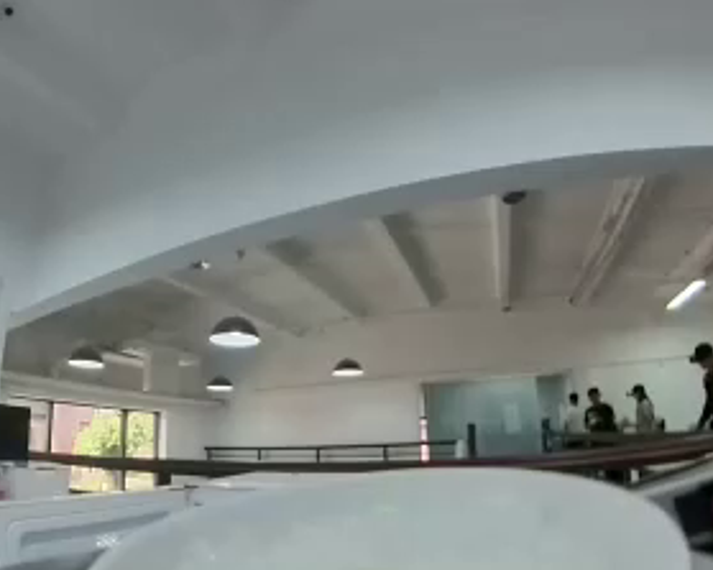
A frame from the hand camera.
The camera depth at the surface at (272, 198) is 1.9 meters.
The surface at (231, 180) and the surface at (617, 152) are 1.9 meters apart.
The distance from the camera to the surface at (39, 433) comes out to 4.2 meters.
The surface at (272, 198) and the surface at (39, 433) sit about 5.1 meters from each other.
